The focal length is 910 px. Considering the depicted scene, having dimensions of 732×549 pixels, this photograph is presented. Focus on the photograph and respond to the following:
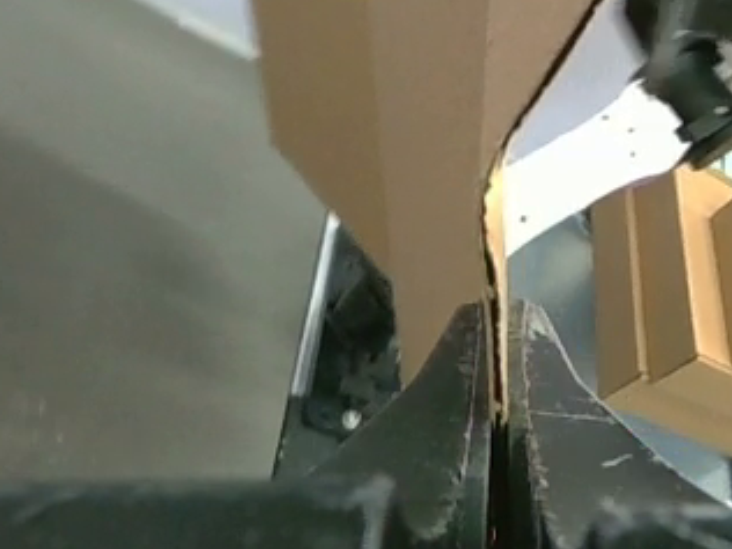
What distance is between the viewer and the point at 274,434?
2.212 feet

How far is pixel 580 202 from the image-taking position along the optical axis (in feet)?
2.168

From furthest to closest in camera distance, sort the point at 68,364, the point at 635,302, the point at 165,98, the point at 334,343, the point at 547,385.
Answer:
the point at 635,302 > the point at 165,98 > the point at 334,343 > the point at 68,364 > the point at 547,385

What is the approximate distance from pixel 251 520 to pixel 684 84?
2.328 feet

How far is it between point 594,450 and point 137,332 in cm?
60.1

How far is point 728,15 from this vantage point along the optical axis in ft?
1.168

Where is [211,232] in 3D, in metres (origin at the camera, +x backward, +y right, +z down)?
(-0.734, -0.119, -0.034)

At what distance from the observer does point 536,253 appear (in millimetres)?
922

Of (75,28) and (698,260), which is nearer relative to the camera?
(75,28)

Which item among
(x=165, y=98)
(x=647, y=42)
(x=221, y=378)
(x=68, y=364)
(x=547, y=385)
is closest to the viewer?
(x=547, y=385)

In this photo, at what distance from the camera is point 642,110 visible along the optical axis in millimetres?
674

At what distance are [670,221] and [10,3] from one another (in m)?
0.615

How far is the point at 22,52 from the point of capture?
2.388 feet

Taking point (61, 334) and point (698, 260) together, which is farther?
point (698, 260)

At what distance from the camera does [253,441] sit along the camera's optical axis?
662 mm

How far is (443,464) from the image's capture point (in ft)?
0.275

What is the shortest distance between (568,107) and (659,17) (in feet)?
1.990

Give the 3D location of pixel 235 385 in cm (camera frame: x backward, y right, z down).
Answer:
(-67.7, -9.2, 7.9)

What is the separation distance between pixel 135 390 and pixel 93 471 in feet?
0.202

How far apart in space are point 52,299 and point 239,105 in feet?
0.860

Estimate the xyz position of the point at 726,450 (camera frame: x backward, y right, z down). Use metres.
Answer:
(-0.902, 0.369, 0.182)

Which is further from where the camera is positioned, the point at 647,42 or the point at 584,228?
the point at 584,228

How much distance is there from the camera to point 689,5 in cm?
31.7
